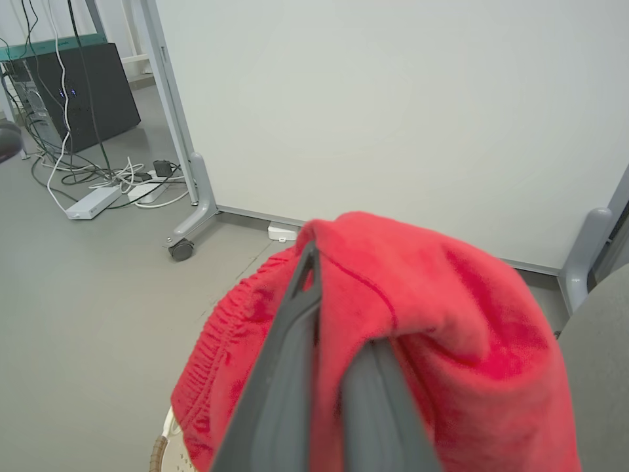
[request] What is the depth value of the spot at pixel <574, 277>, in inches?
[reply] 25.3 inches.
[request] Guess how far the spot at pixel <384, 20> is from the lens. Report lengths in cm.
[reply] 54.1 centimeters.
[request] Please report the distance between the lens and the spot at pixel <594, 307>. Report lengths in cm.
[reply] 37.8 centimeters.
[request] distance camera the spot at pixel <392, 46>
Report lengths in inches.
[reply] 22.0 inches.
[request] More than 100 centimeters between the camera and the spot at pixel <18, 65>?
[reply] Yes.
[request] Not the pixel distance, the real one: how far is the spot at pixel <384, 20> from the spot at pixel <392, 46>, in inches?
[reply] 1.7 inches.
